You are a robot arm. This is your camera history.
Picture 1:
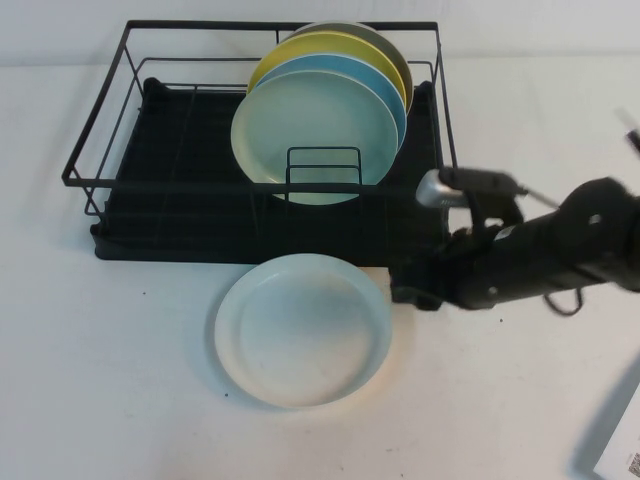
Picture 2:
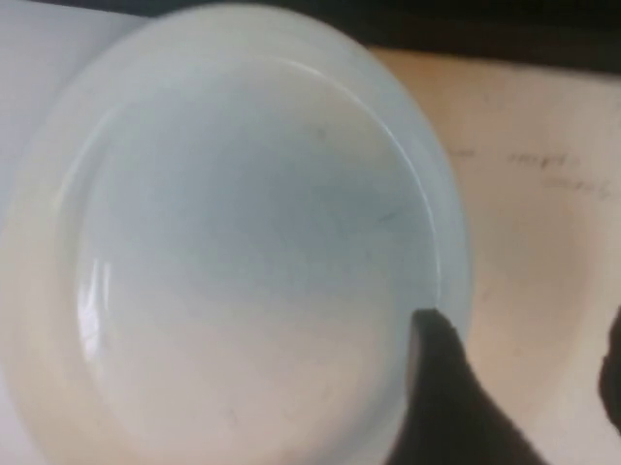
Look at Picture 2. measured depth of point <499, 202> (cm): 19
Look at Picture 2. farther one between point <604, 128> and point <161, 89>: point <161, 89>
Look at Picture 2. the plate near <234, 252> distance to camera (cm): 22
